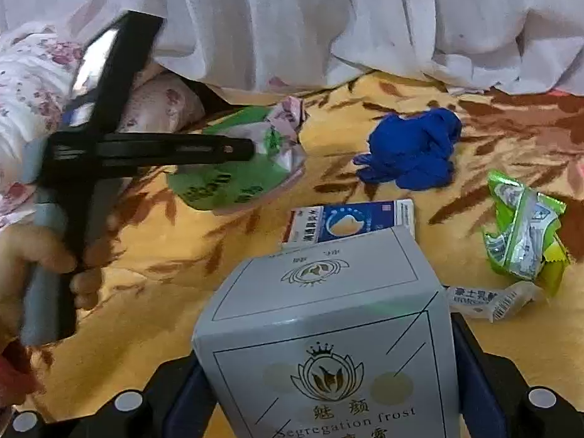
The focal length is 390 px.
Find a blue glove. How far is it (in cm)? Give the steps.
Pixel: (413, 147)
Opposite edges: (368, 139), (453, 154)
Apparent span = sqrt((453 - 368)**2 + (154 - 139)**2) = 86 px
True span ~ 9.0 cm
Distance = focal length * true span / apparent span = 390 * 9.0 / 86 = 40.8 cm
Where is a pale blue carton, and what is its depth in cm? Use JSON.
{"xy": [334, 358], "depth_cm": 8.9}
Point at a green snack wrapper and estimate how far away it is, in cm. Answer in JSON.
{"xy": [523, 232], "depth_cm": 26.7}
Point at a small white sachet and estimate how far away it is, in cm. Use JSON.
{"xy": [495, 298], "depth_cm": 24.1}
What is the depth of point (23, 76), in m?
0.382
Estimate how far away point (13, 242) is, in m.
0.164
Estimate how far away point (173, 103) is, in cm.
66.6
